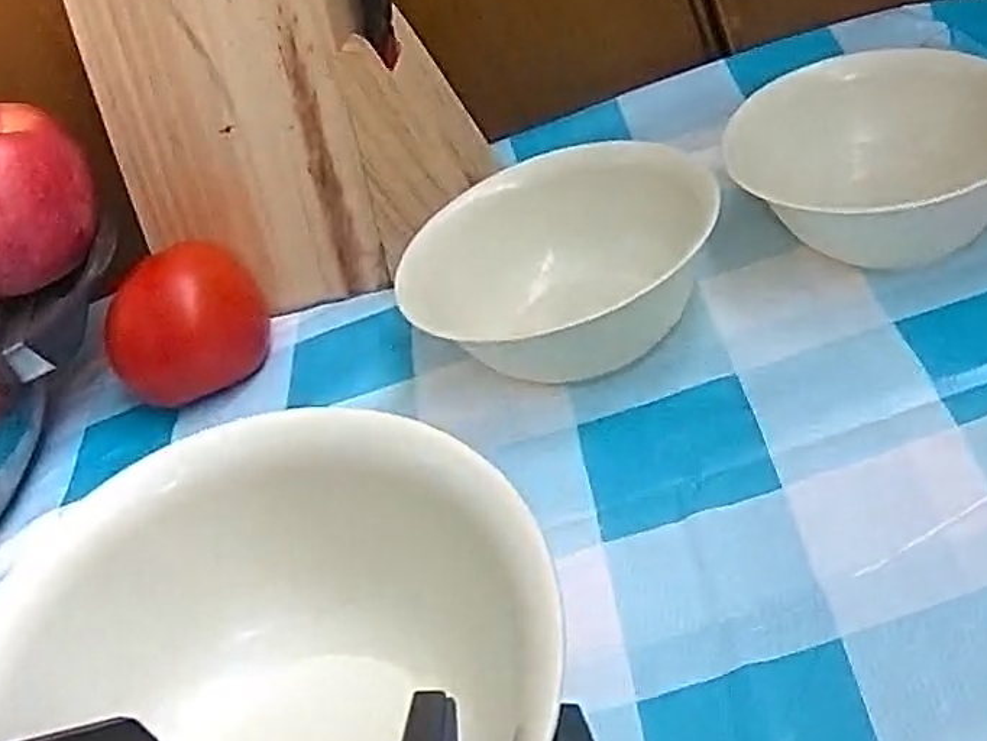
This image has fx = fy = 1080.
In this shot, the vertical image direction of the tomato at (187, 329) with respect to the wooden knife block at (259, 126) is down.
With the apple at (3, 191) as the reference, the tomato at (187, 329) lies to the right in the picture.
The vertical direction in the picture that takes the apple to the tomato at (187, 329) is down.
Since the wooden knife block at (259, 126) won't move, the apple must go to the right in the image to meet it.
